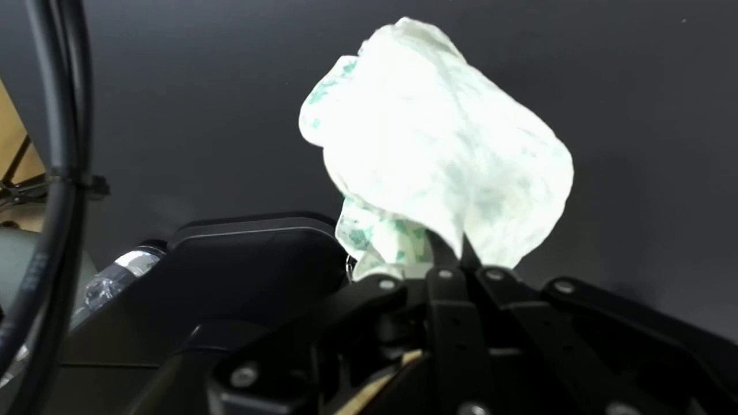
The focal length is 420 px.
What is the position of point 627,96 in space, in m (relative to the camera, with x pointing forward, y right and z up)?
(0.379, 0.229, 0.101)

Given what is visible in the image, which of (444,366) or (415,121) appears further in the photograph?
(415,121)

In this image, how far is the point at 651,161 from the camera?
1.304 feet

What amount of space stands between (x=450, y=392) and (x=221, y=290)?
1.251 feet

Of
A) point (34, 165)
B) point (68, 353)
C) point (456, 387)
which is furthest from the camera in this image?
point (34, 165)

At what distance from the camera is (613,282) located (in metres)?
0.458

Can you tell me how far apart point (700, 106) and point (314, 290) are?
15.23 inches

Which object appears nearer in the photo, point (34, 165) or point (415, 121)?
point (415, 121)

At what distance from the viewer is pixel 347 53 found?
0.417 m

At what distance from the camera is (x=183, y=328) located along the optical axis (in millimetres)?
364

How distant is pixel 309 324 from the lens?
0.334 feet

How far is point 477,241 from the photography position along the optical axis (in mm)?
158

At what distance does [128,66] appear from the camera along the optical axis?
476mm

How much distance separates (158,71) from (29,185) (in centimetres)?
90.4

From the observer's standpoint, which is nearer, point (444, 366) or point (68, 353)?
point (444, 366)

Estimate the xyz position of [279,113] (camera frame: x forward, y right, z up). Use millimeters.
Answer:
(461, -100, 104)

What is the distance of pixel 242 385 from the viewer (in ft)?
0.271

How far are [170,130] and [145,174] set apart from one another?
0.078m

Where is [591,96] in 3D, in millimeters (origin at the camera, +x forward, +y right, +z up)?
(385, 201, 103)

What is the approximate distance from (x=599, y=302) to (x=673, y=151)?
0.361 meters

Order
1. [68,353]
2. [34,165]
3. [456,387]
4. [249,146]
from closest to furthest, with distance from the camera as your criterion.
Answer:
[456,387]
[68,353]
[249,146]
[34,165]

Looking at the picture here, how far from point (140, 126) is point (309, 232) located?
0.239m

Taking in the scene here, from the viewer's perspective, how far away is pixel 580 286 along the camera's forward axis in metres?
0.120
